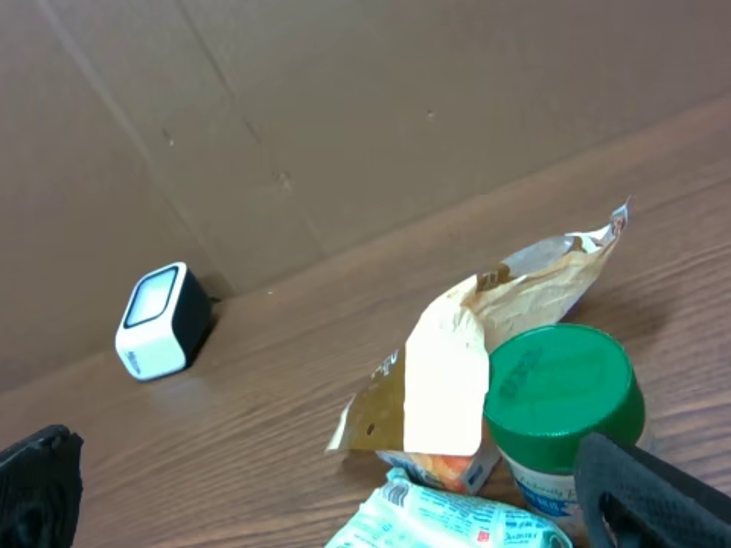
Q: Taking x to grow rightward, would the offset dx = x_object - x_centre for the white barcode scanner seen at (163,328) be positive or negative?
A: Negative
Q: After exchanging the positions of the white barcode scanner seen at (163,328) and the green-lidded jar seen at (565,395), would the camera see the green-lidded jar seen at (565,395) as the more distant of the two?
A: Yes
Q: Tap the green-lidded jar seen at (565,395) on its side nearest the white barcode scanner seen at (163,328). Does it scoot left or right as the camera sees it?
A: Right
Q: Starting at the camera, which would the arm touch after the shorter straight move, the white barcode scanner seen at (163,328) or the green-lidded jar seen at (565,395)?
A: The green-lidded jar
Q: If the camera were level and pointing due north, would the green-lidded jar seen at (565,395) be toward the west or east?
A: East
